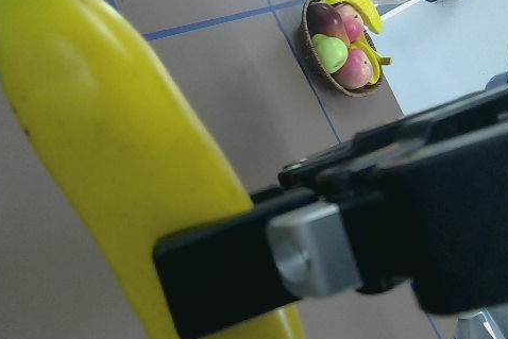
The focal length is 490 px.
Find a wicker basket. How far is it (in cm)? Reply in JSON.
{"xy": [312, 62], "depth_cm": 98.8}
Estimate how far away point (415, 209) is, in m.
0.08
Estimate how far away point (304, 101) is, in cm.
93.6
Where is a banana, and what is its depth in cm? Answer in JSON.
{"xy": [100, 109], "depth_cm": 10.3}
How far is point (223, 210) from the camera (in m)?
0.11
